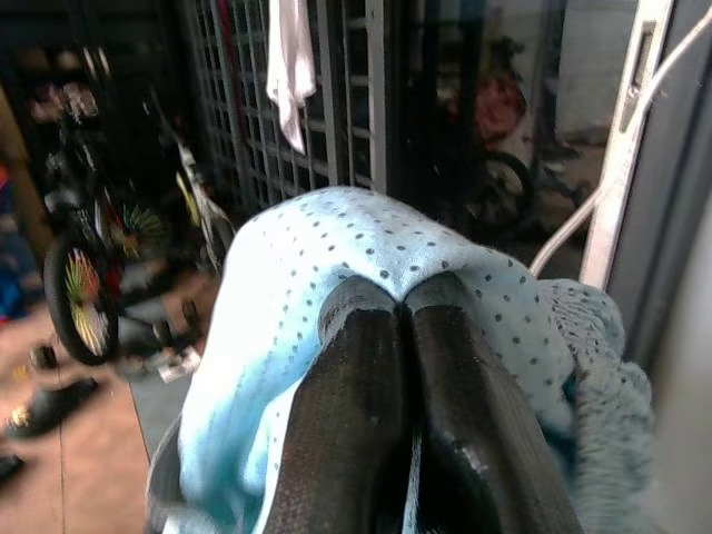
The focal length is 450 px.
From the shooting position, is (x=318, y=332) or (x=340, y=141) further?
(x=340, y=141)

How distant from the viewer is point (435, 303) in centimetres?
7.9

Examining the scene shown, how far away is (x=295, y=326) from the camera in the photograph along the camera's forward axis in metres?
0.109

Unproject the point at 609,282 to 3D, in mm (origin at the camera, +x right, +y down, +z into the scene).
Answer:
(418, 37, 735)

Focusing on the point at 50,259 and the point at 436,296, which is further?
the point at 50,259

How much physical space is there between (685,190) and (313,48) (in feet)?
2.921

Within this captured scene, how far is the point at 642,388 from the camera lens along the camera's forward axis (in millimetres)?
149

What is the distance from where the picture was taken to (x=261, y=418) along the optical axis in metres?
0.124

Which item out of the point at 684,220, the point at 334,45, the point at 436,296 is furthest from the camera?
the point at 334,45

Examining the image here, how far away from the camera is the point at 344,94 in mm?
1159

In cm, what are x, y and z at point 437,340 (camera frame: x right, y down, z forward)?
(1.2, 1.2, 6.7)

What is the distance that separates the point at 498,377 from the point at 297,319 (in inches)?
2.24

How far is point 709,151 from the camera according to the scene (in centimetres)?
56.2

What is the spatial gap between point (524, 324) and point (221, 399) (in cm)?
8.2

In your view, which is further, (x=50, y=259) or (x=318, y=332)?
(x=50, y=259)

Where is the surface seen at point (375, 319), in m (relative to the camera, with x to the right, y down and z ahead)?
(0.003, 0.010, 0.074)

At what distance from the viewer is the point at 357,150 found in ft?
3.902

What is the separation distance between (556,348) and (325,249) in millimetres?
61

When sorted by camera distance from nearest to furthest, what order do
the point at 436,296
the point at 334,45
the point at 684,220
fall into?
the point at 436,296
the point at 684,220
the point at 334,45

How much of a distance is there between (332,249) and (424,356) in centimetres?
4.3

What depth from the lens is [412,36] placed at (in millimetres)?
1076

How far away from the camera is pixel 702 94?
55.6 cm

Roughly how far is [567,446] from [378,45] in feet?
3.470
